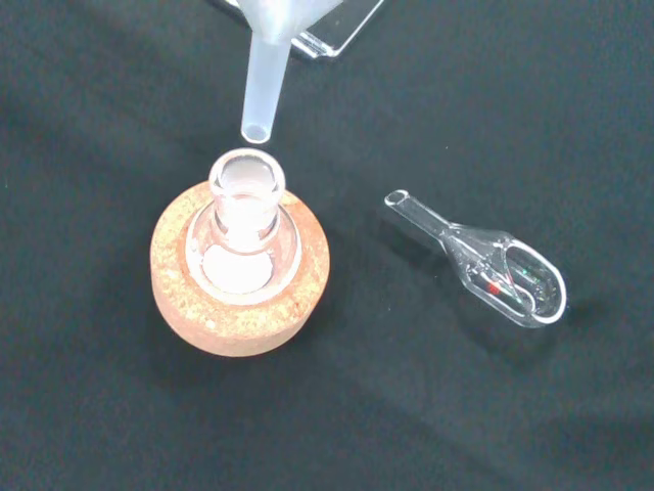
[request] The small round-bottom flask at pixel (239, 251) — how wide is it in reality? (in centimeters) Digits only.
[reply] 8
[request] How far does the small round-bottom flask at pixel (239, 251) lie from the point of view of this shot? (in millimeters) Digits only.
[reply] 258
